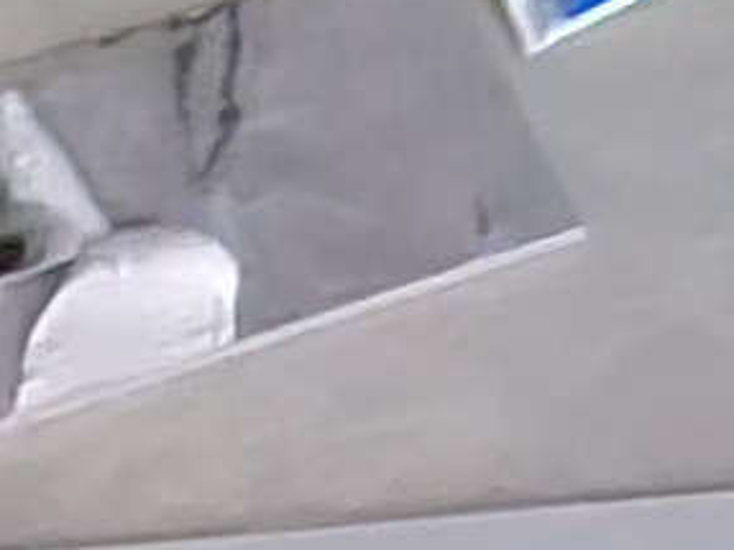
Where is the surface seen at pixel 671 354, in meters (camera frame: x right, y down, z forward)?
(0.102, 0.026, 0.594)

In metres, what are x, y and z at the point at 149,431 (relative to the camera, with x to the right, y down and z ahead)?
(-0.071, 0.052, 0.597)

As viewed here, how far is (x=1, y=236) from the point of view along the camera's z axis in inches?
24.34

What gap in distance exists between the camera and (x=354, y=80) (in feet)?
2.174

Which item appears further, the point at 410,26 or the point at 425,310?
the point at 410,26

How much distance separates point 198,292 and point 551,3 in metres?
0.181

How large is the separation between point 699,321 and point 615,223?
0.047 metres

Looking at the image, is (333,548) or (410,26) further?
(410,26)

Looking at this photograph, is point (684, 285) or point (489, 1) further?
point (489, 1)

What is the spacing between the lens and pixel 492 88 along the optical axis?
66.1 centimetres

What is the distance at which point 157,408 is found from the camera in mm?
598

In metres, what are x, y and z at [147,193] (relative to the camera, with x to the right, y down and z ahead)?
(-0.077, -0.029, 0.644)

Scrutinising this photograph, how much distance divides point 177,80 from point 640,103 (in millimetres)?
170

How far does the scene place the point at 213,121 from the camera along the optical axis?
25.97 inches

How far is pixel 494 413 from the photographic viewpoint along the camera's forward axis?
1.946ft

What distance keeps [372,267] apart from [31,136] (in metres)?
0.130

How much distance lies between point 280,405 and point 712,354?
0.146 m

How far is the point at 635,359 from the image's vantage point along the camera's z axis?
0.593 metres

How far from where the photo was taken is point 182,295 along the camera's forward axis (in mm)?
611

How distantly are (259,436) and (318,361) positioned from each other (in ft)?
0.103

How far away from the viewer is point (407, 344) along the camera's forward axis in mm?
601
